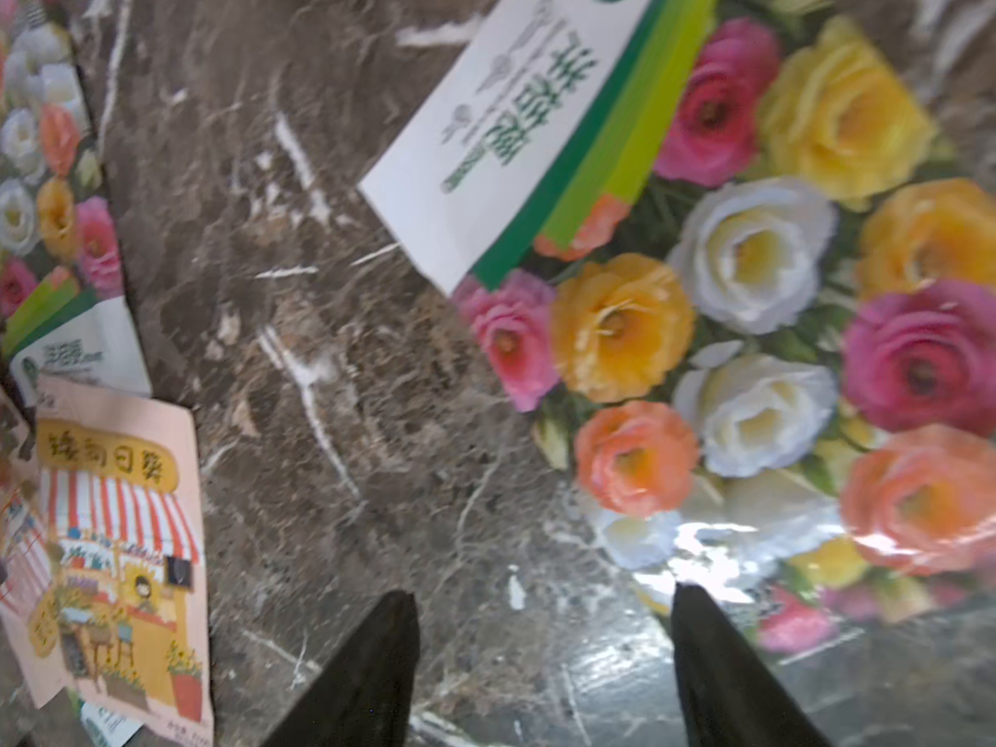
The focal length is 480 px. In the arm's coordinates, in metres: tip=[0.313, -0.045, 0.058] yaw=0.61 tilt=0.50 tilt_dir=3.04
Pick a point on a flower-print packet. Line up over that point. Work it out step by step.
Flower-print packet: at (19, 111)
Spot straight below the gripper: (607, 504)
Gap right in the image ~ -0.276 m
Gap up in the image ~ 0.129 m
Image right, in the arm's axes = (cos(yaw), sin(yaw)) = (cos(0.61), sin(0.61)) = (0.820, 0.573)
Image up, in the arm's axes = (-sin(yaw), cos(yaw)) = (-0.573, 0.820)
Move = gap right * image right + gap up * image up = -0.276 * (0.820, 0.573) + 0.129 * (-0.573, 0.820) = (-0.300, -0.052) m
Target = tip + move = (0.313, -0.045) + (-0.300, -0.052) = (0.013, -0.097) m
Length of the move = sqrt((-0.300)**2 + (-0.052)**2) = 0.304 m
Already lined up (within 0.02 m)? 0.304 >= 0.02, so no
